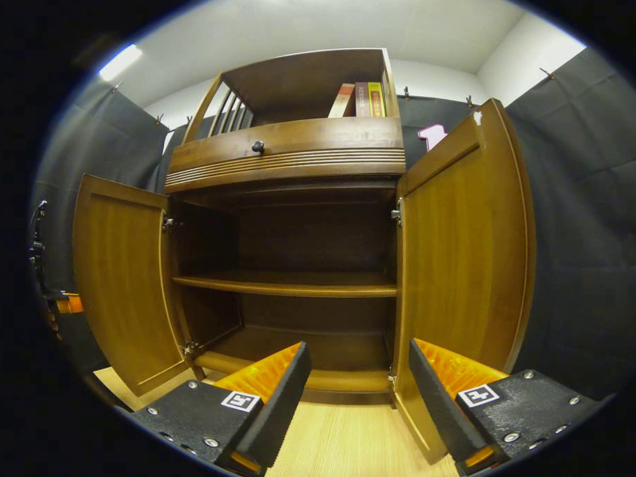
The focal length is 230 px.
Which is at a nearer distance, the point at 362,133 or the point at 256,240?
the point at 362,133

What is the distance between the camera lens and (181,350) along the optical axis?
48.1 cm

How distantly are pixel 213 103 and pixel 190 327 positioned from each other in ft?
4.747

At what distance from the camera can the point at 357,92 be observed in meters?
0.577

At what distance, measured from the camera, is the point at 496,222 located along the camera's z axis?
0.407 ft

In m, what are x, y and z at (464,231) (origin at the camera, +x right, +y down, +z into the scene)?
(0.135, -0.007, 0.176)

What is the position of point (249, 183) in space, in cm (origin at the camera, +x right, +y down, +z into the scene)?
(-14.3, -12.6, 43.0)

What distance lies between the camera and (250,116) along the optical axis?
2.893 feet

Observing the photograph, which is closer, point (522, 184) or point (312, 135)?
point (522, 184)

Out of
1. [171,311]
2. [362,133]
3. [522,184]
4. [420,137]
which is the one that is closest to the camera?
[522,184]

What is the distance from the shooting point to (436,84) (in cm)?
124.8

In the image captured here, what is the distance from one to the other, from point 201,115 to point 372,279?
0.746 meters

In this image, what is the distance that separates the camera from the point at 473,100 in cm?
85.4

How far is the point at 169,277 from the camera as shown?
0.491 meters

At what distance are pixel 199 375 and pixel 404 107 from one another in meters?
1.590

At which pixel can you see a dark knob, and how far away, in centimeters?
[258, 146], 40.7 centimeters

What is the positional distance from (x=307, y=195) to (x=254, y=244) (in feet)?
1.293

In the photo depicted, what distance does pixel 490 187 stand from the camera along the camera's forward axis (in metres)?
0.128
